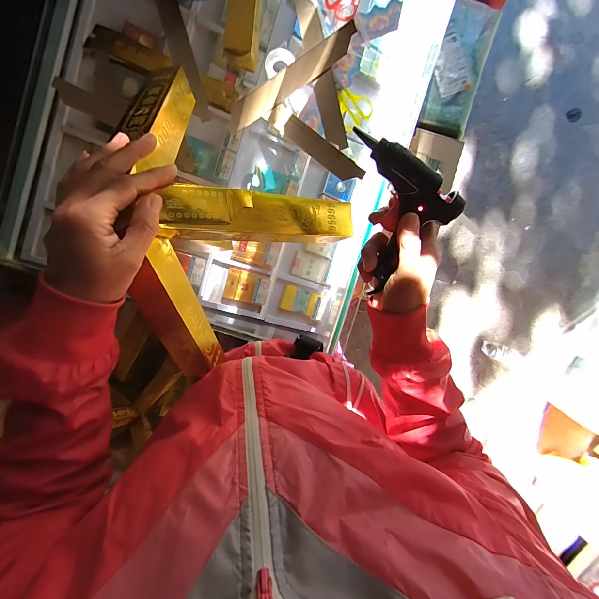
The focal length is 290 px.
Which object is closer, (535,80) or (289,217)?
(289,217)

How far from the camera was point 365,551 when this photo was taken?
17.0 cm

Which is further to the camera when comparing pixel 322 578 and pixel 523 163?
pixel 523 163

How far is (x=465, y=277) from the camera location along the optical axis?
1.240m

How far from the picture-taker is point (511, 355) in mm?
1235

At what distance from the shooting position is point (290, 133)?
18.37 inches

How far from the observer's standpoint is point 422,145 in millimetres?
690

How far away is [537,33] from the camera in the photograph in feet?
3.908

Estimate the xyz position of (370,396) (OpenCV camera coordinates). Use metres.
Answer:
(0.096, 0.132, 0.396)

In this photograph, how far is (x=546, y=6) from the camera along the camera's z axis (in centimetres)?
119.6

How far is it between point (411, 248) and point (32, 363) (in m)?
0.325

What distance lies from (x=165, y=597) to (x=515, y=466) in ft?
5.837

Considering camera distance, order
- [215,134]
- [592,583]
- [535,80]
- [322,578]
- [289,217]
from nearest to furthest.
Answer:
[322,578] → [289,217] → [215,134] → [592,583] → [535,80]

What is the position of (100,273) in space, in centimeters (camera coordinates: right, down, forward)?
(-15.4, -2.0, 22.6)

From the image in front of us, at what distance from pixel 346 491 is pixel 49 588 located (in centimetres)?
18.0

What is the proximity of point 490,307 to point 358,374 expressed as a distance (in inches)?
43.47

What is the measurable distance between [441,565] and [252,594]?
10.7cm

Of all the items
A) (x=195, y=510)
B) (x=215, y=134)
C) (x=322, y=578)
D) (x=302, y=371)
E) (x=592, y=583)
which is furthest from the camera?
(x=592, y=583)

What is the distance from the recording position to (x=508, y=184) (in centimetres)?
123.5

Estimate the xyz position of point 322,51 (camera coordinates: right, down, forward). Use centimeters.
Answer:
(3.5, -37.9, 44.5)

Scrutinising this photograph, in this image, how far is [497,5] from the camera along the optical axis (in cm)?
67.8

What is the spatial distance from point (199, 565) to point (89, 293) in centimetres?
19.8
